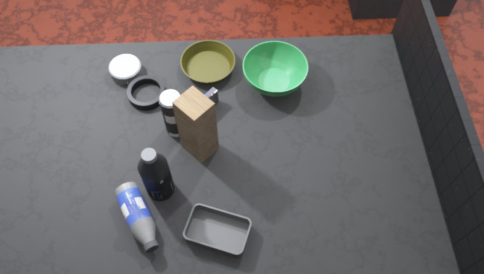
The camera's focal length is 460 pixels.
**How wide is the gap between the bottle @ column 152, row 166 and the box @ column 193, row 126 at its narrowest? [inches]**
3.1 inches

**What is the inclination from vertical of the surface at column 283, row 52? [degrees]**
30°

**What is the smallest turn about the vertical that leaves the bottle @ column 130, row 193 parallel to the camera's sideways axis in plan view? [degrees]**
62°

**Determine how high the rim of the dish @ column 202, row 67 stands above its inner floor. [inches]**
1.1 inches

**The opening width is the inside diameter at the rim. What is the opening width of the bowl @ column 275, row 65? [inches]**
6.4 inches

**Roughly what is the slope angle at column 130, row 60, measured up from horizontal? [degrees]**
0°

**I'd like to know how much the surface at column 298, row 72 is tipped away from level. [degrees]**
48°

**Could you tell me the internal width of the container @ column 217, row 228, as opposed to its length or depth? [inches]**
3.1 inches

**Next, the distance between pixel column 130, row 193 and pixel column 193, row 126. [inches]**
8.2 inches

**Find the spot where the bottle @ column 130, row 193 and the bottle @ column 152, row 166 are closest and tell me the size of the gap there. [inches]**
0.5 inches

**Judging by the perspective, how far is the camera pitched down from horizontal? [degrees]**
59°

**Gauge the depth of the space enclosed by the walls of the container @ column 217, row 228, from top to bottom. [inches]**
1.1 inches

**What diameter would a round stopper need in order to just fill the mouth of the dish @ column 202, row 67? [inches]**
5.5 inches

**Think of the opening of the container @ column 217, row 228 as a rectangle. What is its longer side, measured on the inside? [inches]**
5.0 inches

